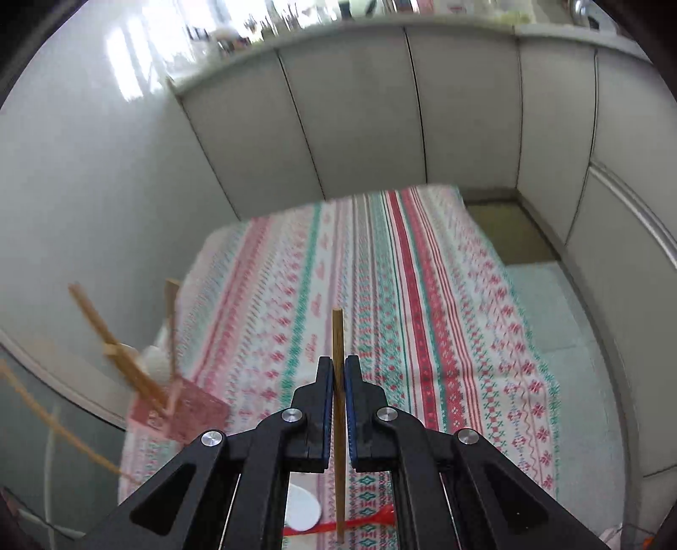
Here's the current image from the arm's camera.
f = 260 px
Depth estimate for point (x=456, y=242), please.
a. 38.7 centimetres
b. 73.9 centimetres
a. 38.7 centimetres
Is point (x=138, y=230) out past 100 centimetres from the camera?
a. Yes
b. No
b. No
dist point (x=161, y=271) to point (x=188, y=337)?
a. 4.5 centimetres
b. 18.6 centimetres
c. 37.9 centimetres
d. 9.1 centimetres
c. 37.9 centimetres
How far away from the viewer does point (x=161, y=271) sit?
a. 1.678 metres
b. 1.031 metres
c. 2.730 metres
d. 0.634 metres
d. 0.634 metres
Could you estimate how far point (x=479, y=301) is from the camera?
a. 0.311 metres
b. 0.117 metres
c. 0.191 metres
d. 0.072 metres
a. 0.311 metres
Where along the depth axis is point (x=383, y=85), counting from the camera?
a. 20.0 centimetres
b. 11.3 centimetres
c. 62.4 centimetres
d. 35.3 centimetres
c. 62.4 centimetres
